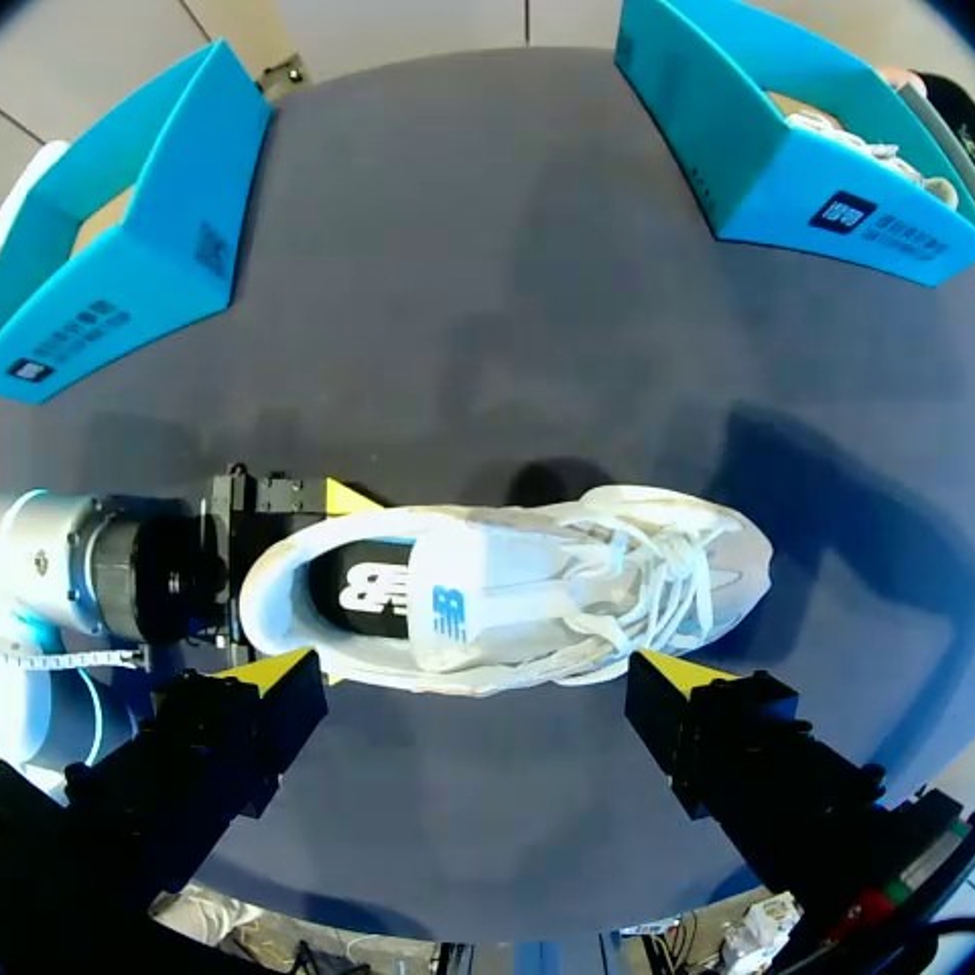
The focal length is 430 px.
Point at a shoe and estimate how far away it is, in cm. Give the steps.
Pixel: (441, 600)
Edges: (497, 508), (516, 687)
Size in the image = √((516 − 497)² + (687 − 508)²) = 180 px
Physical size ≈ 7.9 cm
Depth = focal length × physical size / size in the image = 430 × 7.9 / 180 = 18.9 cm
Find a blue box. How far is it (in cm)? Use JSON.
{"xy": [781, 198], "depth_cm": 19.0}
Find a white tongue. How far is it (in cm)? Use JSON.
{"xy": [492, 598], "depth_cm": 18.1}
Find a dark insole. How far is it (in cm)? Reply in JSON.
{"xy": [356, 579], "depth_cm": 23.1}
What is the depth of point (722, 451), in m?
0.26
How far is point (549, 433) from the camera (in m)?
0.27
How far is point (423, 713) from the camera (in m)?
0.27
